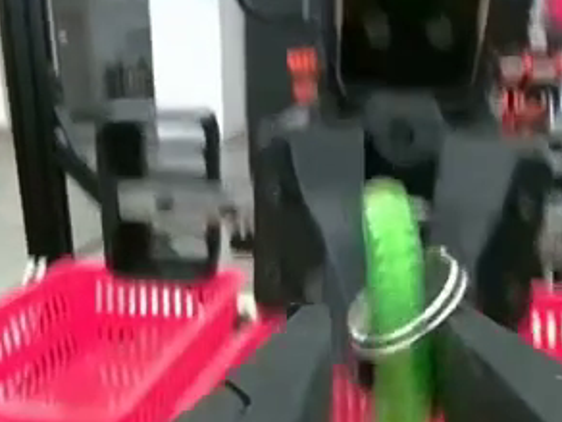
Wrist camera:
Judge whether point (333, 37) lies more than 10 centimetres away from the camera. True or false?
true
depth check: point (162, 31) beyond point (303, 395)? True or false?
true
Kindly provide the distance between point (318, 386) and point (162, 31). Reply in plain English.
It comes to 500 centimetres.
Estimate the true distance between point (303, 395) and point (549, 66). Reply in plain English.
The distance is about 204 centimetres.
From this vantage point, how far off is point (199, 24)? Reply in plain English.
Depth: 472 centimetres.
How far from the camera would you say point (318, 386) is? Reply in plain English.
Point (318, 386) sits about 8 centimetres away.
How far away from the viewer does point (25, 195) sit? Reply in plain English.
That's 62 centimetres.
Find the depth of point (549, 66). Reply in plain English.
Its depth is about 188 centimetres.
